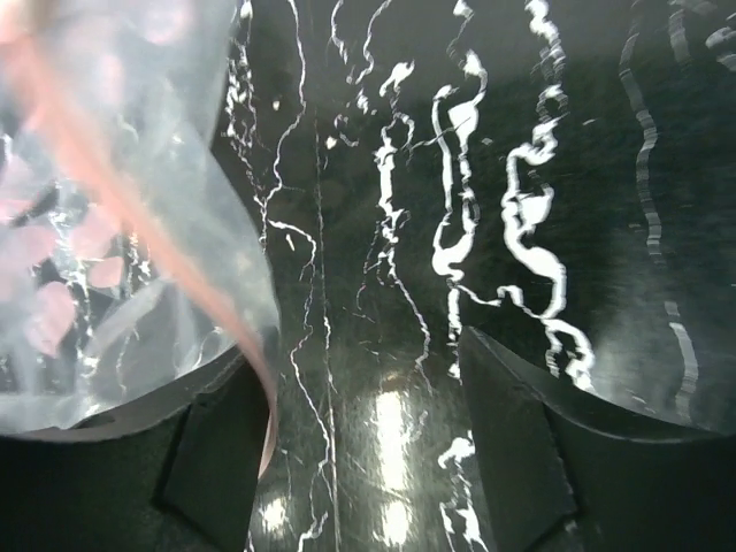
The direct distance between the surface at (337, 156) and the surface at (621, 228) works out to 15.8cm.
The range from the camera to the surface at (579, 345) is 21.7cm.
A straight line from the surface at (253, 257) to the surface at (221, 175) would be 6.0cm long.
Looking through the camera, the surface at (600, 261) is about 21.5cm away.
